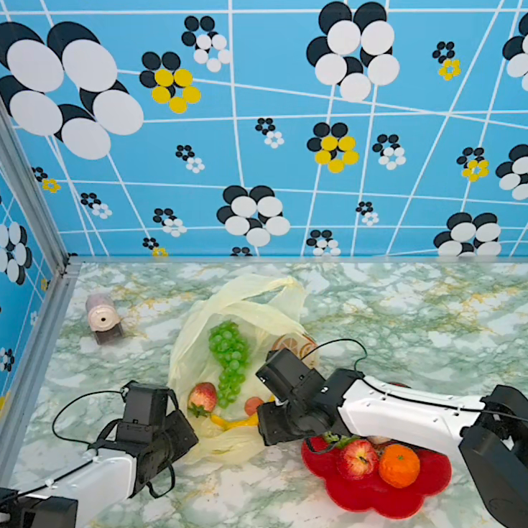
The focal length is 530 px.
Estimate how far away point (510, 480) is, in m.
0.499
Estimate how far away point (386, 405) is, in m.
0.618
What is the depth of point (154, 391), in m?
0.741
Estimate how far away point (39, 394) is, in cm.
101.3
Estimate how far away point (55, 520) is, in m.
0.455
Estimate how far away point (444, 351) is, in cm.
106.9
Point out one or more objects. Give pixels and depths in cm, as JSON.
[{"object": "small pink roll object", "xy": [102, 312], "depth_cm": 102.2}]
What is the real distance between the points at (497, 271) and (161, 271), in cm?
76.5
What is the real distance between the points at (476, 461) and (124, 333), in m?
0.779
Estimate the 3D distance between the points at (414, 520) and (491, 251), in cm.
68.0
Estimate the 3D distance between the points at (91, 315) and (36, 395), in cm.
18.6
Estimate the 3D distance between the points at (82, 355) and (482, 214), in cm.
90.9
